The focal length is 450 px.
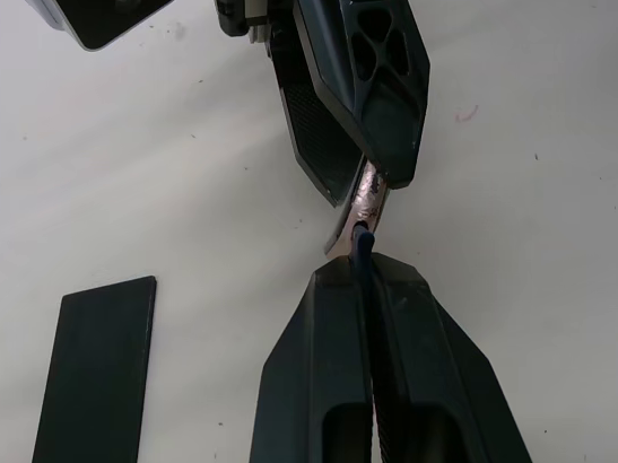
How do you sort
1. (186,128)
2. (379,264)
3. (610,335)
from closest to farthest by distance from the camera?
(379,264), (610,335), (186,128)

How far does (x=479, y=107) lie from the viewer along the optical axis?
0.192 metres

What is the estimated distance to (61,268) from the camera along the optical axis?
0.253 m

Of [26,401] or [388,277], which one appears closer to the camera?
[388,277]

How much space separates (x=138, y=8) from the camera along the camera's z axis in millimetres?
132

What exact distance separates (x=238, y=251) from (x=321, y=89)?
124 mm

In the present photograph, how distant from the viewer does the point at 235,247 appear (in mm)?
212

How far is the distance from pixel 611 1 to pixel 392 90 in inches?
6.55

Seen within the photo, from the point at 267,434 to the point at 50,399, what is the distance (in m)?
0.203

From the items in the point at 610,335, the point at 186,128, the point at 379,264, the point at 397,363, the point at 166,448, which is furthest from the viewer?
the point at 186,128

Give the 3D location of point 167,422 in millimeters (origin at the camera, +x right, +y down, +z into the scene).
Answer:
(-60, 81, 187)

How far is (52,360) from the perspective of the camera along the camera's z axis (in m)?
0.223

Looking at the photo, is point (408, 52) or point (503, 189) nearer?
point (408, 52)

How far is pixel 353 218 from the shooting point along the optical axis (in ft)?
0.336

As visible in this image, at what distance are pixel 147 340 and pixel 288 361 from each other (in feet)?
0.530

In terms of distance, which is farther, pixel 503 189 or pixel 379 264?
pixel 503 189

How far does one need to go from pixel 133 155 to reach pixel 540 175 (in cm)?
22.3

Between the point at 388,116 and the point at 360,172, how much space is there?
0.048ft

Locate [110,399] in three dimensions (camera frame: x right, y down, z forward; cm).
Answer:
(-9.0, 7.6, 20.0)

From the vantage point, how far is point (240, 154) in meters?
0.236

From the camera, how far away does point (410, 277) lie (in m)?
0.079

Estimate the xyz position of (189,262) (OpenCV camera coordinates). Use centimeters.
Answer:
(-5.9, 1.5, 21.9)

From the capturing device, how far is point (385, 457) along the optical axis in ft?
0.240
